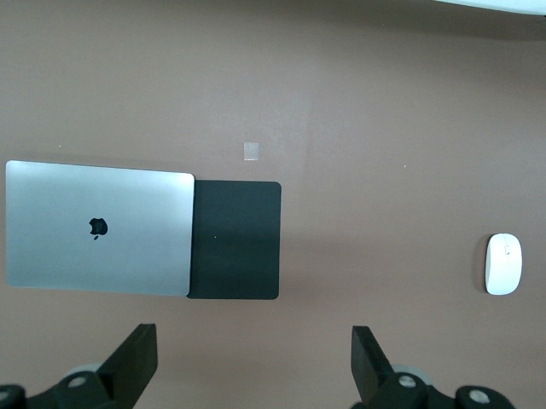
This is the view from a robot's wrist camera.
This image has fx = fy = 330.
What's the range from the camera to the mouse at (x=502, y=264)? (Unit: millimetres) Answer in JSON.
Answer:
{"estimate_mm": 574}
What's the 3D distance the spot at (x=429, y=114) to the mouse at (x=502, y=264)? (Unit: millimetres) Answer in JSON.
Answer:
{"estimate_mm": 292}
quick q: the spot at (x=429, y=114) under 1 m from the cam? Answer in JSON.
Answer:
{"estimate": true}
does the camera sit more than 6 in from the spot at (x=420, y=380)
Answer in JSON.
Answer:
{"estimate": false}
